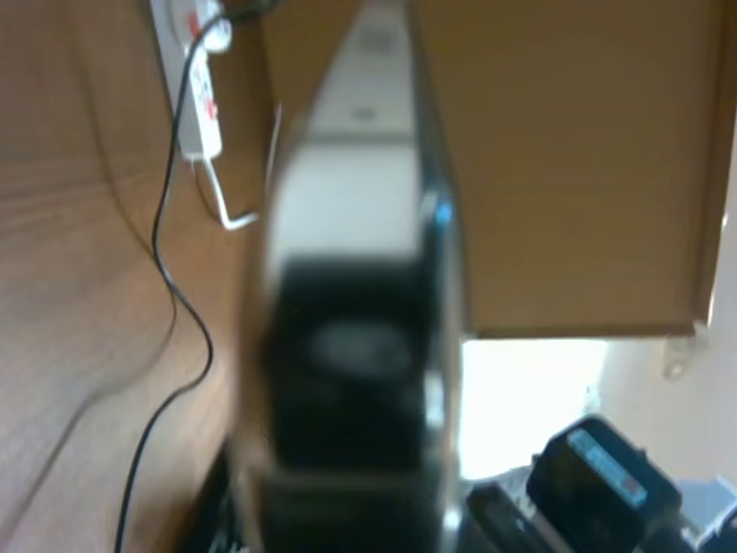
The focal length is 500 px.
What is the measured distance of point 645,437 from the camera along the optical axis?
2727 mm

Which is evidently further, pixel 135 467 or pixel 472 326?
pixel 472 326

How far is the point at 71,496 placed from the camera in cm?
32.7

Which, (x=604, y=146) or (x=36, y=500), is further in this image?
(x=604, y=146)

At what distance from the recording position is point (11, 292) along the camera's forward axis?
11.50 inches

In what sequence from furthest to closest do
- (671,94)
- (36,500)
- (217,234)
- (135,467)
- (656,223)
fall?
(656,223) → (671,94) → (217,234) → (135,467) → (36,500)

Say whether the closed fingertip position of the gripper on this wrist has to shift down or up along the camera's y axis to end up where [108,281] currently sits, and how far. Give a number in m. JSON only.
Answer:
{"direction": "up", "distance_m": 0.030}

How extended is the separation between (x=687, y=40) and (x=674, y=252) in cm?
35.0

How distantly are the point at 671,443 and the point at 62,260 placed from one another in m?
3.204

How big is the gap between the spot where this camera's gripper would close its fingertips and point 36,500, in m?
0.300

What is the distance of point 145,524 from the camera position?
1.333 ft

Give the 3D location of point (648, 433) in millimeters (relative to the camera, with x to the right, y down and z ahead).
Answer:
(1579, 886, 2717)

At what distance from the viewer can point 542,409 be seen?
277.4 cm

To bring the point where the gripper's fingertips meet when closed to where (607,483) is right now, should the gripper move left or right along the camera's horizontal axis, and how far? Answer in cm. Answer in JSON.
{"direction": "right", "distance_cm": 8.0}

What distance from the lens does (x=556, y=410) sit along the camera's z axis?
9.085 ft

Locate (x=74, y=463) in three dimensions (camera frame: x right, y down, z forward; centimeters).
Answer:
(-19.2, 12.2, 33.2)

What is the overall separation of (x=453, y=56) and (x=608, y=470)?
2.512 feet

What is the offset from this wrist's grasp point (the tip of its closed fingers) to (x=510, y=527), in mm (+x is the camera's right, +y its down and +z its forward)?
(58, 74, 115)

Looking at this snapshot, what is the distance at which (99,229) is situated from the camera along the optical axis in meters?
0.375

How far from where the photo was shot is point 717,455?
2.704 metres

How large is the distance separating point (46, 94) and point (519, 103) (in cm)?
68.6

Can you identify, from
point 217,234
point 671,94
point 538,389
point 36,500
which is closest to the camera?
point 36,500

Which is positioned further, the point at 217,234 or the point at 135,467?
the point at 217,234

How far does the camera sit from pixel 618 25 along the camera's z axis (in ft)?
2.495

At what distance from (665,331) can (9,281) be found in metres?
0.993

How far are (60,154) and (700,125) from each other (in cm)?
89.3

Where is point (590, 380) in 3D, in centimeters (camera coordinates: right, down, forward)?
(122.8, 57.2, 269.2)
